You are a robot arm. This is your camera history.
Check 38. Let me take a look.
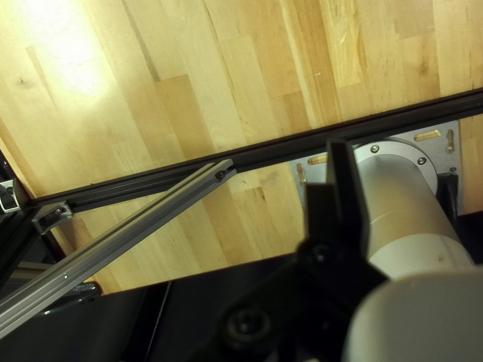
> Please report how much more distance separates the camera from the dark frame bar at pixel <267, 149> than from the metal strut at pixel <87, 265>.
10.4 cm.
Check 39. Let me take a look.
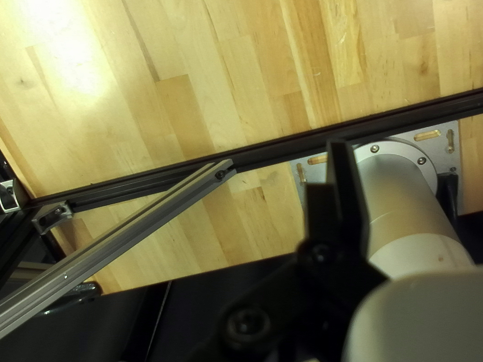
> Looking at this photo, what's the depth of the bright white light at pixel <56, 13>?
45.7 cm.
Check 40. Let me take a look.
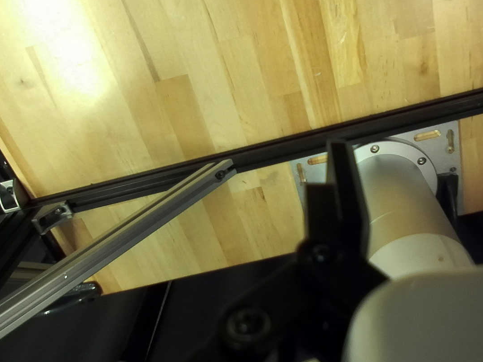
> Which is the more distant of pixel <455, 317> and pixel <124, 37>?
Pixel <124, 37>.
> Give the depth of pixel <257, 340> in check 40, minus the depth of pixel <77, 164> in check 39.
-44.8 cm.
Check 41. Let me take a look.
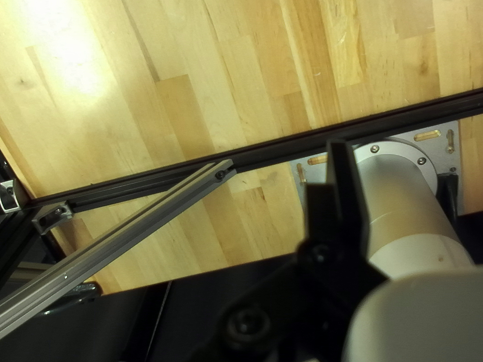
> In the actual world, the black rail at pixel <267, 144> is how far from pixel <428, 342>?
45.3 cm.
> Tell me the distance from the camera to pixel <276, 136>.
50.9 cm.
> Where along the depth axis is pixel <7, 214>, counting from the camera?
55.4 cm.
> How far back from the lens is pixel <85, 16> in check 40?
45.7 cm.
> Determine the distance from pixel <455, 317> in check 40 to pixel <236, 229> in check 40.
50.9 cm.
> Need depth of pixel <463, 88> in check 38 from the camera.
47.1 cm.
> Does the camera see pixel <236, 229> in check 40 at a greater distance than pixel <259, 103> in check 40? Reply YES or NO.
YES.
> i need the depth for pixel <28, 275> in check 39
50.0 cm.
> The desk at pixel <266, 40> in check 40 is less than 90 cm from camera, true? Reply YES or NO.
YES.
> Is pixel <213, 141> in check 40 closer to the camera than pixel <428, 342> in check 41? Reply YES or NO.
NO.
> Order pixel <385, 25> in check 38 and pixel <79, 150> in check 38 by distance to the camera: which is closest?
Pixel <385, 25> in check 38.
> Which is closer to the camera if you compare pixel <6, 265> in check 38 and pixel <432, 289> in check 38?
Pixel <432, 289> in check 38.
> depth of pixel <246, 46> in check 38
46.2 cm.
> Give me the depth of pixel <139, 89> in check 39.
49.0 cm.
